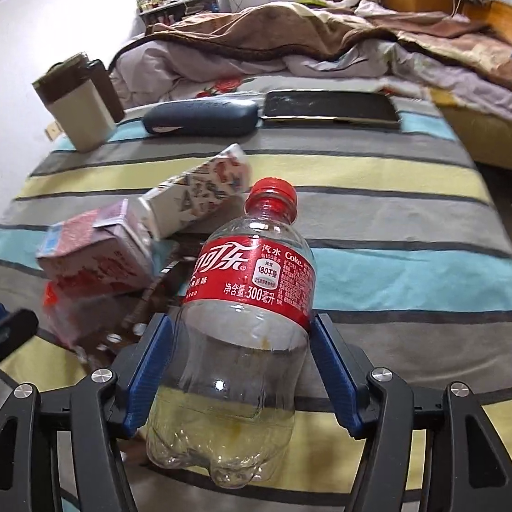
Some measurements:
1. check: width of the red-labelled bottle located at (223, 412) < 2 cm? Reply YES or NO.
NO
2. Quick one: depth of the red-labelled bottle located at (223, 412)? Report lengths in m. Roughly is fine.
Around 0.09 m.
